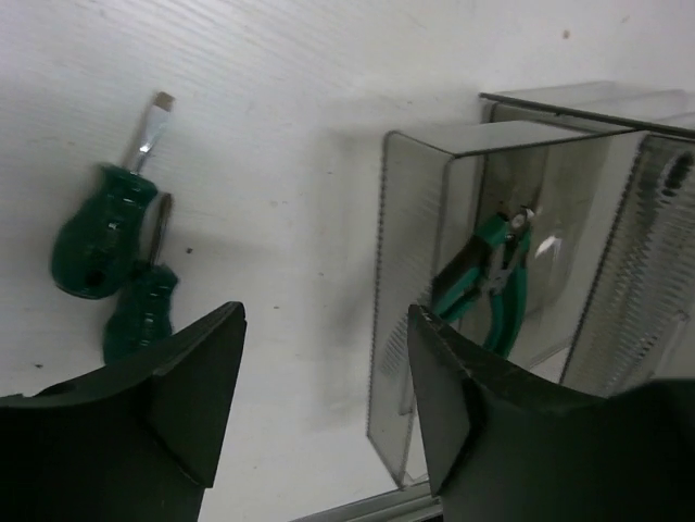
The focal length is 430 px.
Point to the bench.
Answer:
(304, 131)

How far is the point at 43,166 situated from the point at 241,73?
0.100m

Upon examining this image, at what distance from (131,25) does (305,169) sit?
0.110m

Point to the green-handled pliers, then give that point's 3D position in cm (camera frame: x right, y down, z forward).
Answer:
(494,277), at (9.6, 0.8, 26.2)

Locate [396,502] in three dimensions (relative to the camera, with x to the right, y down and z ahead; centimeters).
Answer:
(7.1, 29.1, 51.8)

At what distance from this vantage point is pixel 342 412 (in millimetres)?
376

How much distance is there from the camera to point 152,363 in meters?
0.090

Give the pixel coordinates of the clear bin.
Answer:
(413, 272)

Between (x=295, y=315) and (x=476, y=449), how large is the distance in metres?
0.229

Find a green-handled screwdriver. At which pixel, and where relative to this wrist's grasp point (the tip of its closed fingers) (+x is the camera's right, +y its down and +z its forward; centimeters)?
(103,233), offset (-9.7, -3.1, 3.5)

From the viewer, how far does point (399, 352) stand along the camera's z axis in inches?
9.93

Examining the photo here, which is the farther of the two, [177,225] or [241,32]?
[177,225]

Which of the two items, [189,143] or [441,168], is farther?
[189,143]

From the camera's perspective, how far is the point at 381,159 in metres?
0.278

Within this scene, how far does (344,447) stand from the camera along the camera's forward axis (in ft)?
1.324

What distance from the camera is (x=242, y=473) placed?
13.54 inches

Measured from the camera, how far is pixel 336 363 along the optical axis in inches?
13.50

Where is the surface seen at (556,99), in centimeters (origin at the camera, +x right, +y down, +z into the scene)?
(17.6, -13.4, 34.2)

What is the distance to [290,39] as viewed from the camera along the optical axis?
21.5 cm

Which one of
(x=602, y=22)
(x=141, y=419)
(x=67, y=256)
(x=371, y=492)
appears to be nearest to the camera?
(x=141, y=419)

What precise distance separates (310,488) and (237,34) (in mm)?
382
